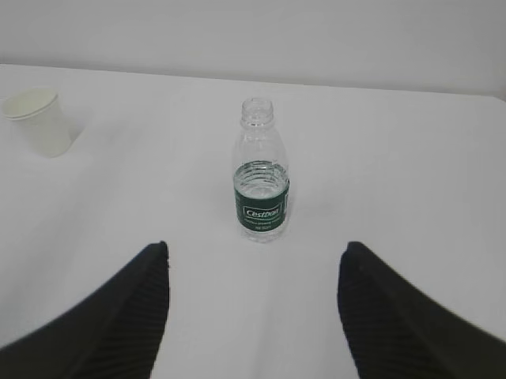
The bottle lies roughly 26.3 centimeters from the fingertips.
